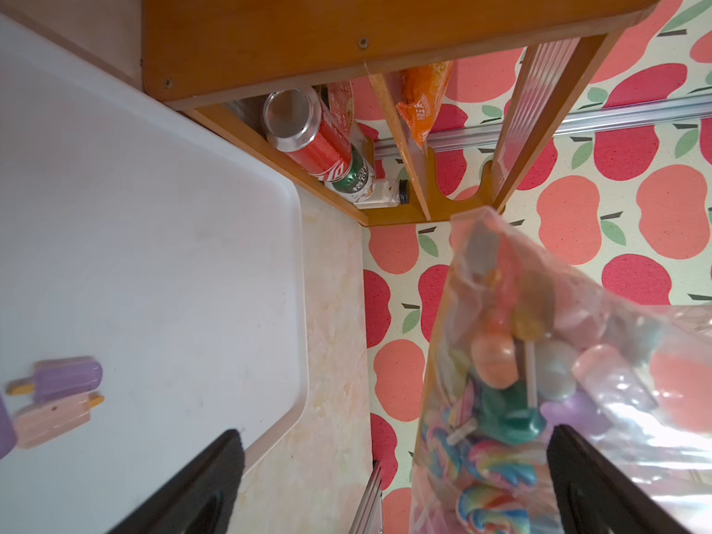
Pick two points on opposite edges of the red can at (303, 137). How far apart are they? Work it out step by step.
Real span ≈ 5.9 cm
Endpoints: (284, 151), (333, 117)
Apparent span = √((333 − 284)² + (151 − 117)²) = 60 px
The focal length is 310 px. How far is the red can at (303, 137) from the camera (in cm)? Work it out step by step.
Depth = focal length × real span / apparent span = 310 × 5.9 / 60 = 30.5 cm
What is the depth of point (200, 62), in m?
0.197
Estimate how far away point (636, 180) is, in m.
0.666
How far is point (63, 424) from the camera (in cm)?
15.3
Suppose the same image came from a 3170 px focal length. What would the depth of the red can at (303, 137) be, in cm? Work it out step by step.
Depth = focal length × real span / apparent span = 3170 × 5.9 / 60 = 311.7 cm
